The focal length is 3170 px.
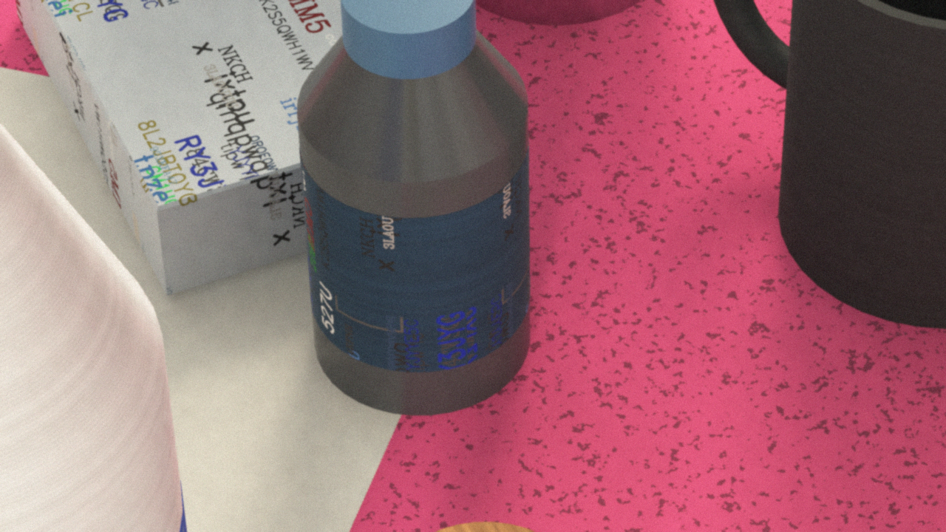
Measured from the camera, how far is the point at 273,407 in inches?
29.94

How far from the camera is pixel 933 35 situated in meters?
0.713

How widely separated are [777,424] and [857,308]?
4.4 cm

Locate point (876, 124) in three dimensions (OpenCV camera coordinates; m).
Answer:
(0.094, -0.033, 0.738)

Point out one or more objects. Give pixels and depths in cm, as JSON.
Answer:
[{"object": "bottle", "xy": [416, 207], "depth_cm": 71.0}]

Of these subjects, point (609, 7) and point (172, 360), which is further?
point (609, 7)

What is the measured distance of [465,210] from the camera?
71.5 cm

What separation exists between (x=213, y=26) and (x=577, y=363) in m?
0.134

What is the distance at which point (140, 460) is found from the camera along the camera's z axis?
504 millimetres

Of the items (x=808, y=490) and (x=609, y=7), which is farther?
(x=609, y=7)

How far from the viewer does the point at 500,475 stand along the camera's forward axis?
2.440ft

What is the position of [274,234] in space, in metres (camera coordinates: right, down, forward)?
(-0.049, -0.008, 0.789)

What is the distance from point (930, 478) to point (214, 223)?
185 millimetres

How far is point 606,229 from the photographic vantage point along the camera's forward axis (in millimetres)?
803

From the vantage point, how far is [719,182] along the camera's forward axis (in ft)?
2.674

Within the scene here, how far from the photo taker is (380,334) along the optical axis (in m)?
0.740

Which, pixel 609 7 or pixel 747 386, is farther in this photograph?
pixel 609 7

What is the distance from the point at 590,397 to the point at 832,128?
0.283 feet
